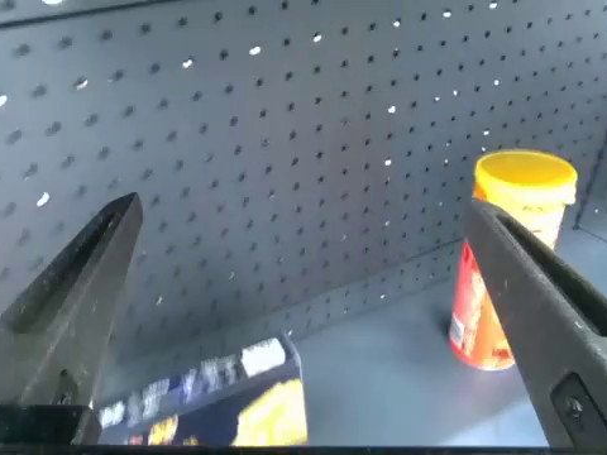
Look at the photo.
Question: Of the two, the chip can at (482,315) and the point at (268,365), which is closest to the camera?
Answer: The point at (268,365).

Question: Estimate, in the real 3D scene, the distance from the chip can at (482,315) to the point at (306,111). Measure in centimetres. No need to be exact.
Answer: Around 24 centimetres.

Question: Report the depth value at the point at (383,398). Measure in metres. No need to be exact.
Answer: Around 0.39 metres.

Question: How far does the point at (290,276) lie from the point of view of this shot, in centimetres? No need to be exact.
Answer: Around 45 centimetres.

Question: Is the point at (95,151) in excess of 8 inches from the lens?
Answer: Yes.

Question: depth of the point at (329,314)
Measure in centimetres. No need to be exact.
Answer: Around 47 centimetres.

